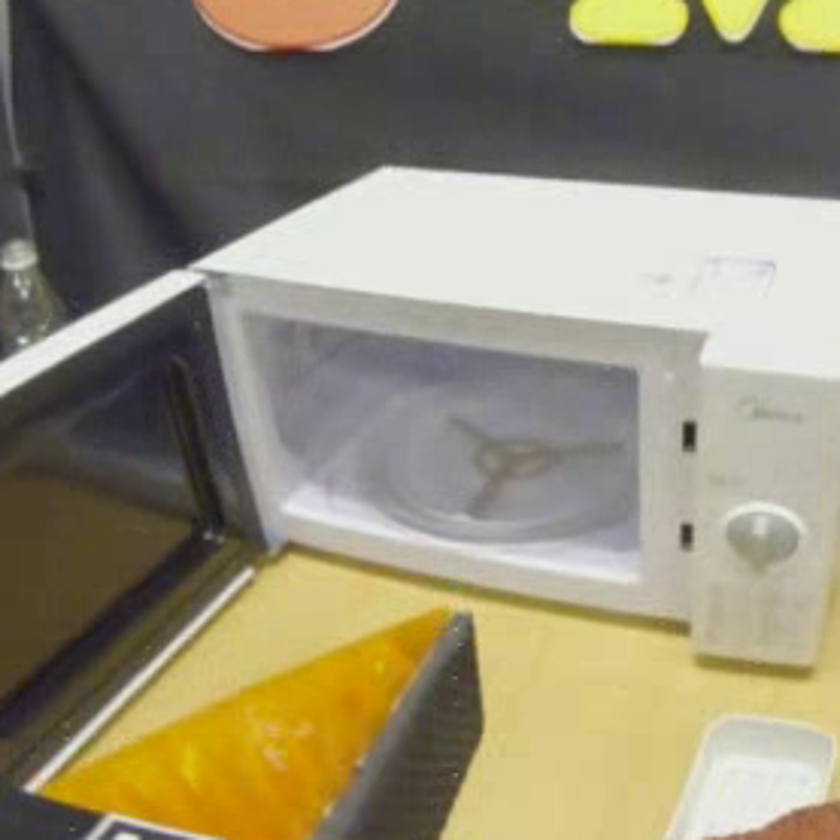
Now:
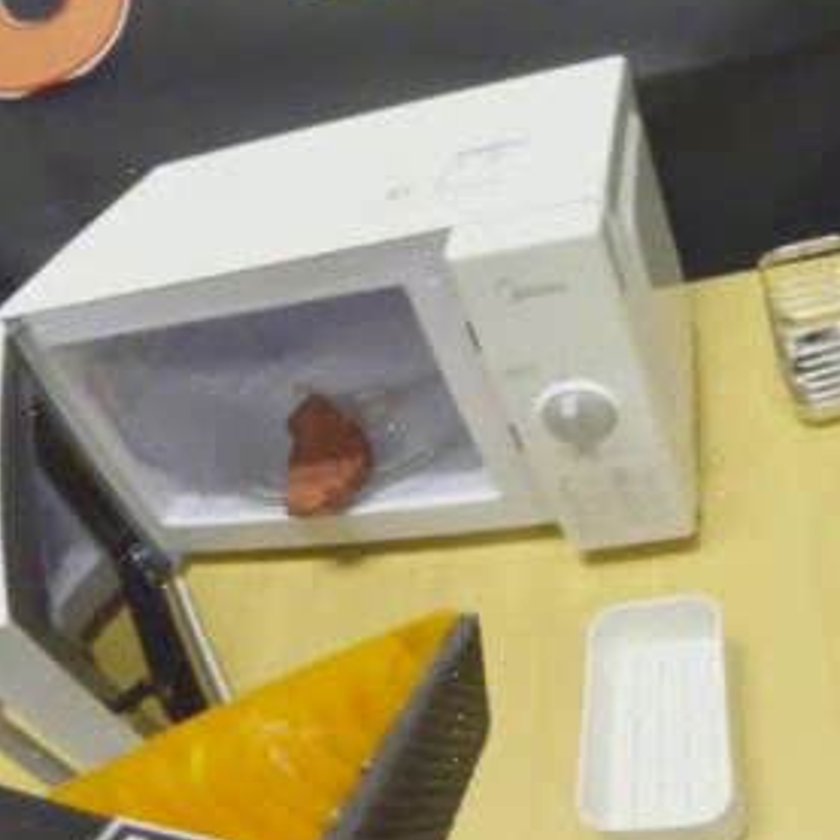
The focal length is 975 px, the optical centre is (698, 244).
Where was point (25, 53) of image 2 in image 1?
[278, 10]
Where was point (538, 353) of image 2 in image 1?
[749, 470]
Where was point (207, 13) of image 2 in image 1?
[470, 32]
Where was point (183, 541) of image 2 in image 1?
[293, 531]
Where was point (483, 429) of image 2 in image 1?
[655, 519]
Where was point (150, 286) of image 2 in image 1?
[376, 291]
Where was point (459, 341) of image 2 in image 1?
[670, 435]
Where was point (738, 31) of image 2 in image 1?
out of view
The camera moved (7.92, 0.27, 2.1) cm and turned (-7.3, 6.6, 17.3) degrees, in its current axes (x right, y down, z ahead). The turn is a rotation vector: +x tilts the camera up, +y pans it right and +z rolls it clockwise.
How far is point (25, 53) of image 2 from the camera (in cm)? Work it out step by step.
Match in image 1: (278, 10)
Lens distortion: too large to triangulate
Depth by eye: about 86.3 cm
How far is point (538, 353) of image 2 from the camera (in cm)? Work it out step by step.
Match in image 1: (749, 470)
Lens distortion: too large to triangulate
Depth by eye: about 49.0 cm
